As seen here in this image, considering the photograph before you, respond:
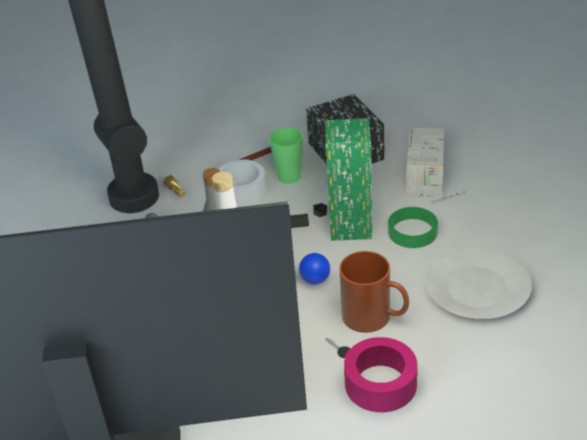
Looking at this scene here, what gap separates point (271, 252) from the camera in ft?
3.814

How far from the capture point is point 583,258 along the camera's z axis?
1.690m

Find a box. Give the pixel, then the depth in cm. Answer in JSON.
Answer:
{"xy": [425, 162], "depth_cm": 182.0}

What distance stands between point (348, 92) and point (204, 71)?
36.7 cm

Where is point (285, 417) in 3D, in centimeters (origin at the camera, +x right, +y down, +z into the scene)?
(-1.2, 30.4, 145.9)

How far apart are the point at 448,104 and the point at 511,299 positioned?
2.073 ft

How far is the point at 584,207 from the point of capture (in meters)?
1.800

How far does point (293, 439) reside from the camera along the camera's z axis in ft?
4.678

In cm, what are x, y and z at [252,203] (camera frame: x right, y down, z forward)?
(-8.0, -3.3, 186.7)

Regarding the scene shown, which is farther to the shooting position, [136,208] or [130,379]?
[136,208]

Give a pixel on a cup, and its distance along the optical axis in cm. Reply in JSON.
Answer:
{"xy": [287, 153], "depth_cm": 186.3}

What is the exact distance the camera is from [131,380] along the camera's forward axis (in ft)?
4.196

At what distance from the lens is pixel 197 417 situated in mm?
1340

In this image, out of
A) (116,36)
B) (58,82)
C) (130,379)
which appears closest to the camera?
(130,379)

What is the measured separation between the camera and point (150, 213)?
6.016ft

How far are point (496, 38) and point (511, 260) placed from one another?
83.6 cm

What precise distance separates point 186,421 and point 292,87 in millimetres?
1059

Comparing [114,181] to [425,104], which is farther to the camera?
[425,104]

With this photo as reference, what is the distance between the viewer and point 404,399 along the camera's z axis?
4.759 ft
